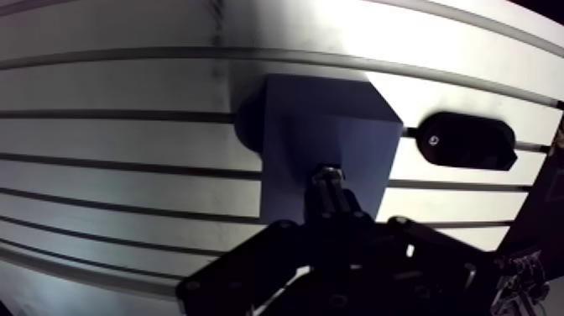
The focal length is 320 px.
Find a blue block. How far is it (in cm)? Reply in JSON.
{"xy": [333, 125], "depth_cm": 16.2}
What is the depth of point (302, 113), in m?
0.161
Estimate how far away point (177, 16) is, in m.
0.197
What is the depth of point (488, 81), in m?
0.211
